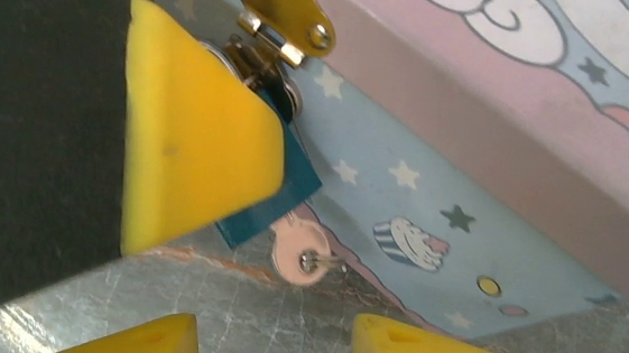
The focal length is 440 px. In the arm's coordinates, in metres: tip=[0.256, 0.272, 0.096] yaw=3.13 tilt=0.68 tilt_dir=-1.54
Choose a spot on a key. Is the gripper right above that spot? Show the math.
Key: at (298, 247)
Spot straight below the gripper: (283, 304)
Offset right in the image ~ 0.005 m
Offset up in the image ~ 0.019 m
Image right, in the arm's axes = (cos(yaw), sin(yaw)) = (cos(3.13), sin(3.13)) = (-1.000, 0.012)
Image up, in the arm's axes = (-sin(yaw), cos(yaw)) = (-0.012, -1.000)
Move = offset right * image right + offset up * image up = 0.005 * (-1.000, 0.012) + 0.019 * (-0.012, -1.000) = (-0.005, -0.019) m
Target = tip + move = (0.256, 0.272) + (-0.005, -0.019) = (0.251, 0.253) m
Length of the move = sqrt((-0.005)**2 + (-0.019)**2) = 0.01965 m
Lined up (within 0.02 m)? 0.01965 < 0.02, so yes
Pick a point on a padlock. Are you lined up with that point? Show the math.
Padlock: at (287, 179)
Spot straight below the gripper: (283, 304)
Offset right in the image ~ 0.003 m
Offset up in the image ~ 0.032 m
Image right, in the arm's axes = (cos(yaw), sin(yaw)) = (cos(3.13), sin(3.13)) = (-1.000, 0.012)
Image up, in the arm's axes = (-sin(yaw), cos(yaw)) = (-0.012, -1.000)
Move = offset right * image right + offset up * image up = 0.003 * (-1.000, 0.012) + 0.032 * (-0.012, -1.000) = (-0.003, -0.032) m
Target = tip + move = (0.256, 0.272) + (-0.003, -0.032) = (0.253, 0.240) m
Length of the move = sqrt((-0.003)**2 + (-0.032)**2) = 0.032 m
Lined up (within 0.02 m)? 0.032 >= 0.02, so no
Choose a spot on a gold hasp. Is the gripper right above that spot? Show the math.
Gold hasp: at (284, 8)
Spot straight below the gripper: (283, 304)
Offset right in the image ~ 0.002 m
Offset up in the image ~ 0.059 m
Image right, in the arm's axes = (cos(yaw), sin(yaw)) = (cos(3.13), sin(3.13)) = (-1.000, 0.012)
Image up, in the arm's axes = (-sin(yaw), cos(yaw)) = (-0.012, -1.000)
Move = offset right * image right + offset up * image up = 0.002 * (-1.000, 0.012) + 0.059 * (-0.012, -1.000) = (-0.003, -0.059) m
Target = tip + move = (0.256, 0.272) + (-0.003, -0.059) = (0.253, 0.213) m
Length of the move = sqrt((-0.003)**2 + (-0.059)**2) = 0.059 m
Lined up (within 0.02 m)? 0.059 >= 0.02, so no
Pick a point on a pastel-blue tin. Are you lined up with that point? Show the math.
Pastel-blue tin: at (450, 163)
Spot straight below the gripper: (283, 304)
Offset right in the image ~ 0.032 m
Offset up in the image ~ 0.032 m
Image right, in the arm's axes = (cos(yaw), sin(yaw)) = (cos(3.13), sin(3.13)) = (-1.000, 0.012)
Image up, in the arm's axes = (-sin(yaw), cos(yaw)) = (-0.012, -1.000)
Move = offset right * image right + offset up * image up = 0.032 * (-1.000, 0.012) + 0.032 * (-0.012, -1.000) = (-0.032, -0.032) m
Target = tip + move = (0.256, 0.272) + (-0.032, -0.032) = (0.224, 0.240) m
Length of the move = sqrt((-0.032)**2 + (-0.032)**2) = 0.045 m
Lined up (within 0.02 m)? 0.045 >= 0.02, so no
